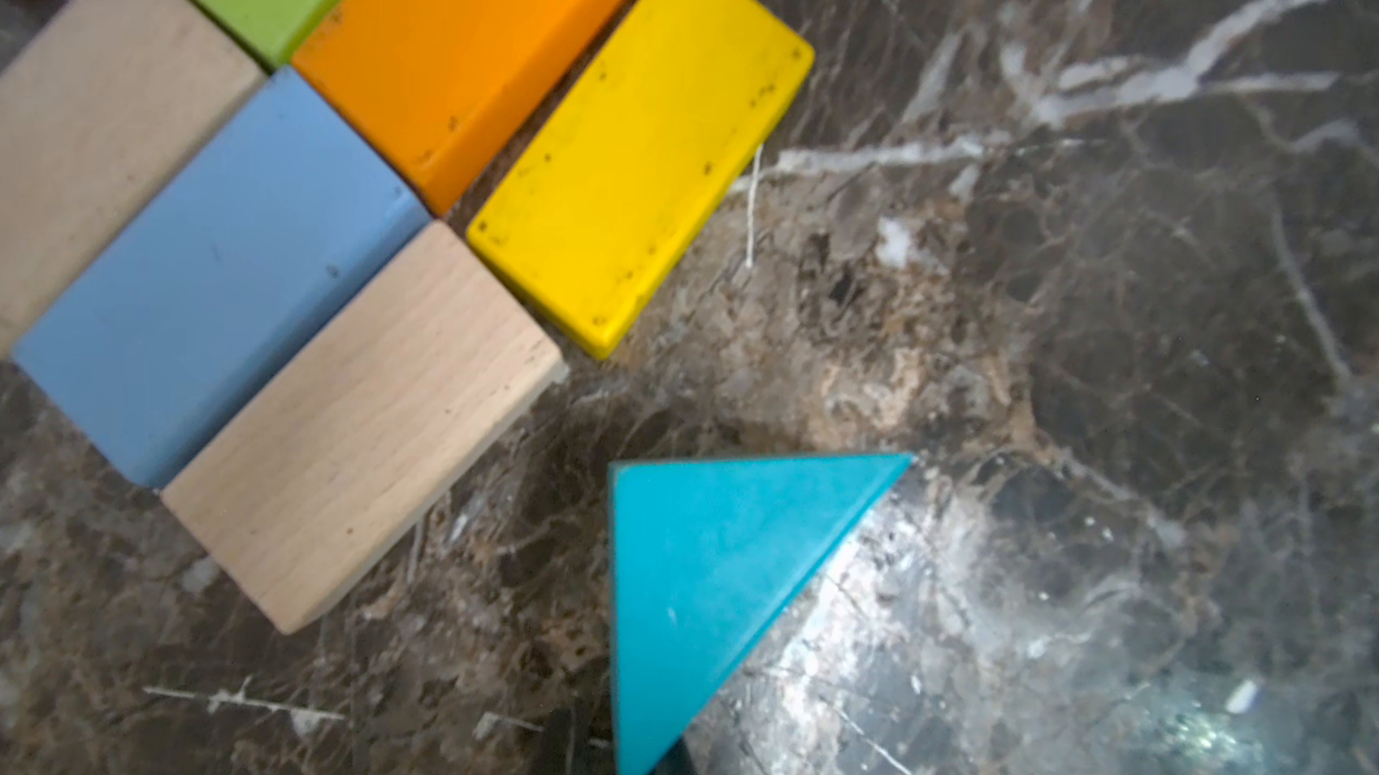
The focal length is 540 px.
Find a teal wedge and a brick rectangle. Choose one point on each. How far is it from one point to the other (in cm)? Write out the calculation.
Teal wedge: at (715, 583), depth ≈ 7.2 cm
Brick rectangle: at (217, 279), depth ≈ 8.5 cm
Difference in the image plane ≈ 8.5 cm
Depth difference = 8.5 - 7.2 = 1.3 cm
Straight-line distance = √(difference in the image plane² + depth difference²) = √(8.5² + 1.3²) = 8.6 cm
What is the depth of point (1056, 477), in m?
0.104
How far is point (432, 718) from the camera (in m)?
0.098
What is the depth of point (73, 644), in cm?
9.6
